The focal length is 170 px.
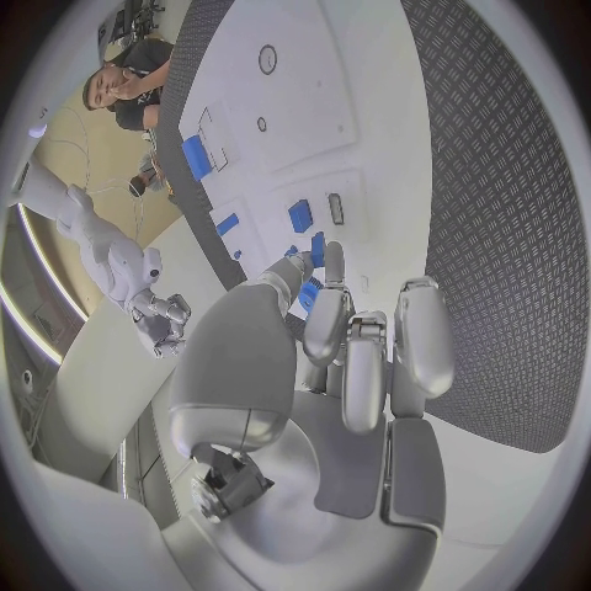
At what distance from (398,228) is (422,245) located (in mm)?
23

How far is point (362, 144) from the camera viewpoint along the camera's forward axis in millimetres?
94

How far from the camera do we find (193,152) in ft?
0.64

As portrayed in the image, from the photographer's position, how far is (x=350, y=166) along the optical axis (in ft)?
0.36

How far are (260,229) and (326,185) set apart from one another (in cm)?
13.8

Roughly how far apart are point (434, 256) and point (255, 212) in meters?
0.22

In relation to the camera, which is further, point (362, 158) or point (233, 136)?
point (233, 136)

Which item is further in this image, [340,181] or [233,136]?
[233,136]

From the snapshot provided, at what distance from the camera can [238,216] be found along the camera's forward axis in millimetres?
243

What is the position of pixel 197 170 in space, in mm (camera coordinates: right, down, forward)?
(-161, -164, 213)

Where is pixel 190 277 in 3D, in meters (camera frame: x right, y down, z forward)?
(-0.894, -0.136, 1.227)

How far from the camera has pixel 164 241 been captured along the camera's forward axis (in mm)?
1025

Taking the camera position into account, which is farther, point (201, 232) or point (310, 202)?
point (201, 232)

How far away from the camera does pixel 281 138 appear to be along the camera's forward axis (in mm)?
125

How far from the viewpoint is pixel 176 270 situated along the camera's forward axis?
1.13 meters

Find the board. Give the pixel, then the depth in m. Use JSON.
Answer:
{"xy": [324, 111], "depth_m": 0.091}

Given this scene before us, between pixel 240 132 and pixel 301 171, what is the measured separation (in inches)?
3.53

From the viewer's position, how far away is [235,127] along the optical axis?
5.83 inches
